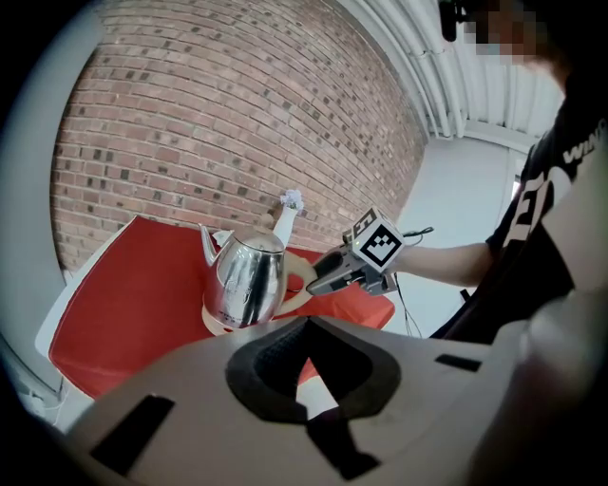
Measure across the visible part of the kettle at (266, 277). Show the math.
Actual span ≈ 20.0 cm
Edges: (207, 280), (316, 275)
Span in pixels = √((316 − 207)² + (280 − 275)²) = 109 px
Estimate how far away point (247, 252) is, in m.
0.21
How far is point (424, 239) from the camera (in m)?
1.36
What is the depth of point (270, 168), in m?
0.65
